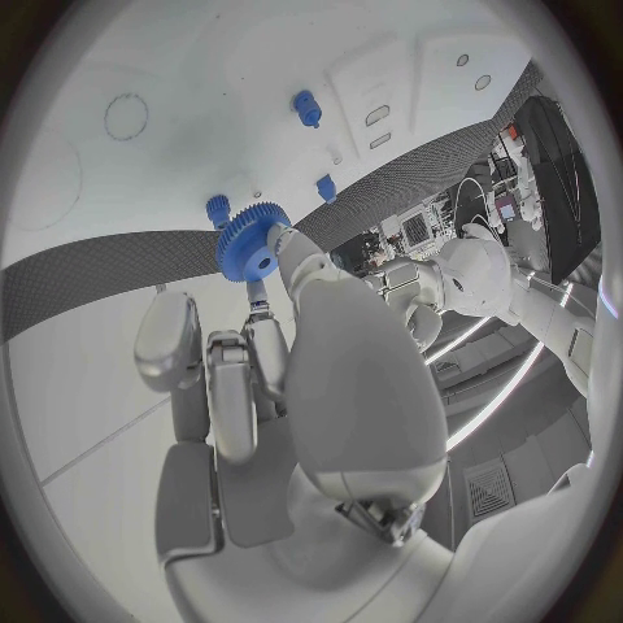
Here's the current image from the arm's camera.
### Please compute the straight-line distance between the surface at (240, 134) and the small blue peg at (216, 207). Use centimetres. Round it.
6 cm.

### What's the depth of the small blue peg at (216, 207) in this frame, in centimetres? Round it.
13 cm.

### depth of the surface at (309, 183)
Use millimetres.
186 mm.

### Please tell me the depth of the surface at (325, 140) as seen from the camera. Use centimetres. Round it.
13 cm.

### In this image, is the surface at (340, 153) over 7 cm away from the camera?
Yes.

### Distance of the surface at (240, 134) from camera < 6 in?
Yes.

